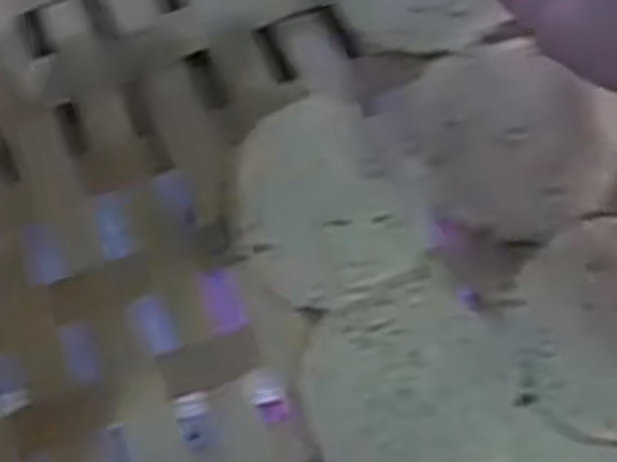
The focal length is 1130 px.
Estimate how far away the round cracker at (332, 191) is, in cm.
44.0
